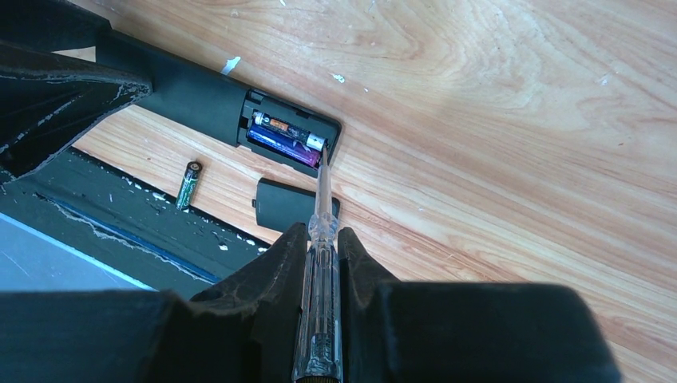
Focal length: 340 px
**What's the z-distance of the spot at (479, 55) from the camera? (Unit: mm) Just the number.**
159

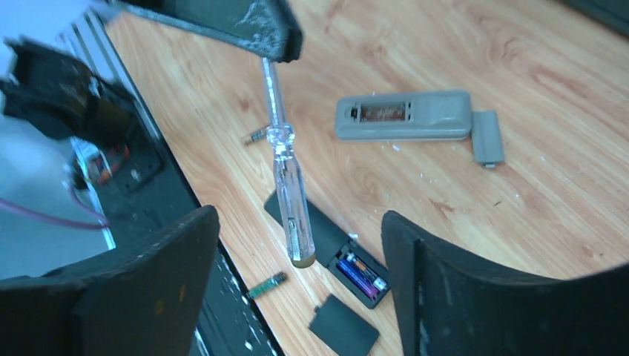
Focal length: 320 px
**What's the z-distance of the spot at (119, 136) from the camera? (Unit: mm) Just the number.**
425

